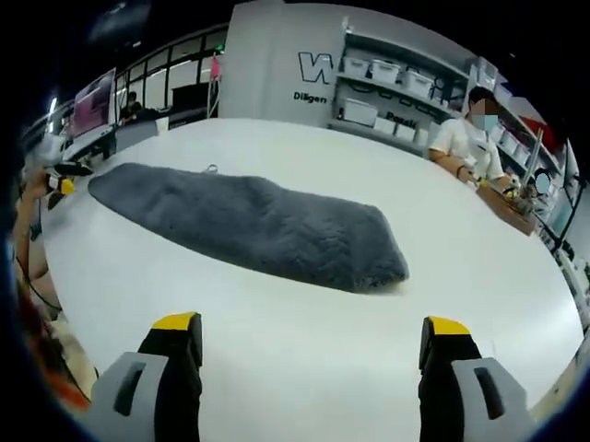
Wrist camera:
For this image, determine the depth of the surface at (232, 327).
A: 31.4 cm
B: 14.5 cm
Answer:
B
How much greater is the camera distance to the surface at (222, 261) than to the table at (369, 350)?
A: 8.4 cm
B: 5.9 cm
C: 4.1 cm
D: 2.9 cm
Answer:
B
The surface at (156, 234) nearer to the lens than the surface at (342, 197)?
A: No
B: Yes
Answer:
B
nearer the camera? the surface at (281, 275) or the surface at (260, 73)
A: the surface at (260, 73)
B: the surface at (281, 275)
Answer:
B
Find the real distance, not the image one, between the surface at (260, 73) and the table at (369, 350).
A: 166.1 cm
B: 300.0 cm
C: 541.8 cm
Answer:
B
How long would a straight line from the surface at (281, 275) to the surface at (343, 151) be?
A: 35.0 cm
B: 56.7 cm
C: 21.6 cm
Answer:
B
Compute the depth of the surface at (343, 151) in camera coordinates.
A: 63.8 cm
B: 187.6 cm
C: 321.6 cm
D: 109.4 cm
Answer:
A
How far is it from the surface at (232, 327) over to the surface at (156, 234)?
A: 5.6 cm
B: 9.9 cm
C: 17.6 cm
Answer:
C
